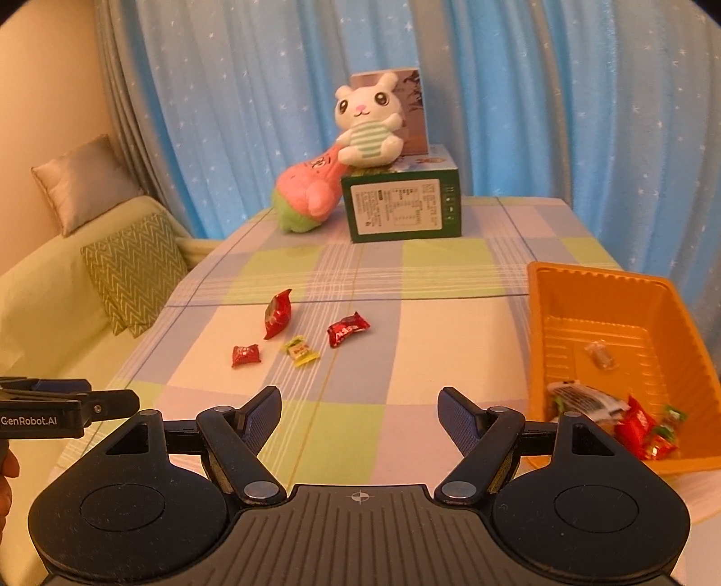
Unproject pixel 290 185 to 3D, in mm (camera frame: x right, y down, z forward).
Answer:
(-140, -258, 647)

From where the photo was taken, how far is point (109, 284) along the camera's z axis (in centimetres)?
101.7

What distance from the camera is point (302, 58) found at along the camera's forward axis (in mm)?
756

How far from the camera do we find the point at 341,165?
2.165ft

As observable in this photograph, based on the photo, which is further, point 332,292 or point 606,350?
point 332,292

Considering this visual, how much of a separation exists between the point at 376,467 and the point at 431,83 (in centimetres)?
76.5

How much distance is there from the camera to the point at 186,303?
55.2 centimetres

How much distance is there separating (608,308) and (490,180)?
589 mm

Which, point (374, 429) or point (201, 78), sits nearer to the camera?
point (374, 429)

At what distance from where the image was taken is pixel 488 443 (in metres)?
0.073

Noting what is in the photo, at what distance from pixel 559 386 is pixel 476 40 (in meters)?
0.773

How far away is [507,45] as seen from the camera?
570 millimetres

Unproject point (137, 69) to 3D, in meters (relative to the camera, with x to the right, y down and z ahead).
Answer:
(-0.951, -1.042, 0.927)

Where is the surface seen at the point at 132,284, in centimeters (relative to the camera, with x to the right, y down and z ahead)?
(-85.4, -10.4, 106.6)

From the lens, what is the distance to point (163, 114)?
1.054 m

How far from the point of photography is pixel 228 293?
552mm

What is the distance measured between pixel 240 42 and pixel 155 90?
591mm

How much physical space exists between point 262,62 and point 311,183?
1.751 feet

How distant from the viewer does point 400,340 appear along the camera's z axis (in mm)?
404

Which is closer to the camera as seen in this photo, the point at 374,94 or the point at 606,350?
the point at 606,350

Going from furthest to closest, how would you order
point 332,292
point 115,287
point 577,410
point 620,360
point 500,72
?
point 115,287, point 500,72, point 332,292, point 620,360, point 577,410

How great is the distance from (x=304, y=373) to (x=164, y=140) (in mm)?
1391

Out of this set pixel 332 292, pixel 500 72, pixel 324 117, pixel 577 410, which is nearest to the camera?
pixel 577 410
